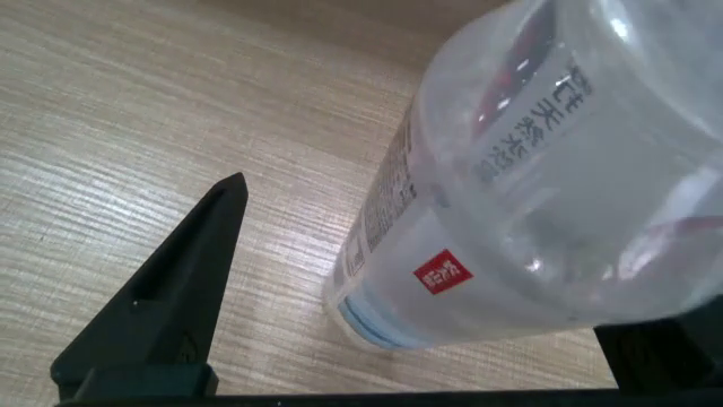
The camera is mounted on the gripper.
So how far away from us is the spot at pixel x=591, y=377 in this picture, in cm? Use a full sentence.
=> In camera coordinates, the spot at pixel x=591, y=377 has a depth of 20.8 cm.
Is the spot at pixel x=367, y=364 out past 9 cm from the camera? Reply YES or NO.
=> YES
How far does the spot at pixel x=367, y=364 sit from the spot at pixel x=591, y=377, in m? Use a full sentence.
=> The estimated distance from the spot at pixel x=367, y=364 to the spot at pixel x=591, y=377 is 0.130 m.
